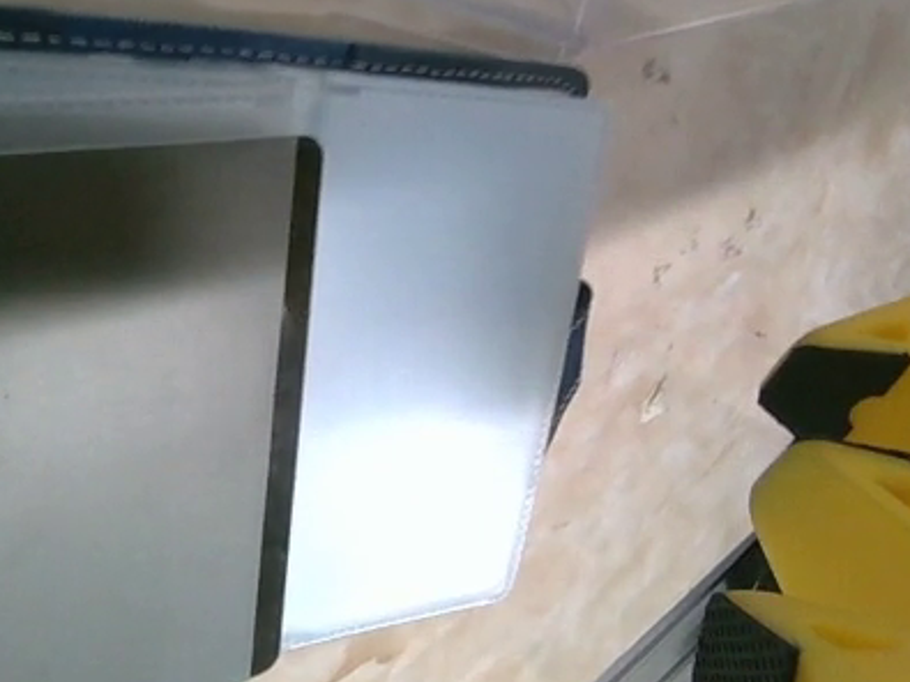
- left or right of the gripper, the thin dark plastic credit card located at <70, 434>? Format: JSON
- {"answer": "left"}
- The navy-blue bifold card holder located at <441, 339> sits on which side of the fingers, left or right? Format: JSON
- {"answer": "right"}
- What's the remaining forward stroke to the thin dark plastic credit card located at <70, 434>, in mm? Roughly is fine. Format: JSON
- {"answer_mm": 19}
- Depth to the navy-blue bifold card holder located at <441, 339>, please. Measure in mm. Roughly is fine. Format: JSON
- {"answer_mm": 143}
- Which one, up or down in the camera frame, makes the tool point straight at the thin dark plastic credit card located at <70, 434>? Format: JSON
- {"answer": "up"}
